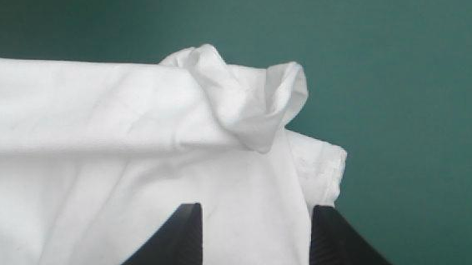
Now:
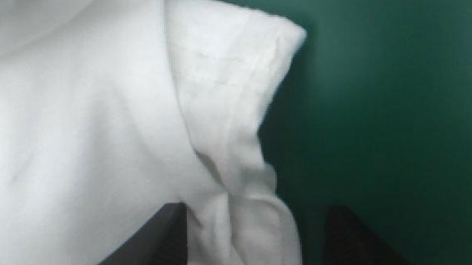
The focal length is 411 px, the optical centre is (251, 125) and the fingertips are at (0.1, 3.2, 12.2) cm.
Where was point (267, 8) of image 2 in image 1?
[330, 142]
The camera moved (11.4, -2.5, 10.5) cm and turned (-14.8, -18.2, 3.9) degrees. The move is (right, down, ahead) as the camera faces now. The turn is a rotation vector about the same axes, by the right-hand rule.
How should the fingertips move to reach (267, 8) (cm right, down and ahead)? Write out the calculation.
In image 1: (330, 142)
Lens distortion: small
Corrected for the turn = (330, 142) rotated by (14.8, 18.2, -3.9) degrees = (482, 17)
Parallax in x = 482 - 267 = 215 px
Pixels from centre = 482 - 251 = 231 px
Depth = (focal length * move right - pixels from centre * move ahead) / parallax = (411 * 11.4 - 231 * 10.5) / 215 = (4685.4 - 2425.5) / 215 = 2259.9 / 215 = 10.5 cm
Right of the camera = (x - centre x) * depth / focal length = (267 - 251) * 10.5 / 411 = 0.4 cm
Down from the camera = (y - centre y) * depth / focal length = (8 - 125) * 10.5 / 411 = -3.0 cm
From the fingertips = (right, down, depth) - fingertips = (0.4, -3.0, 10.5) - (0.1, 3.2, 12.2) = (0.3, -6.2, -1.7) cm
Would the fingertips close on that exact spot? no
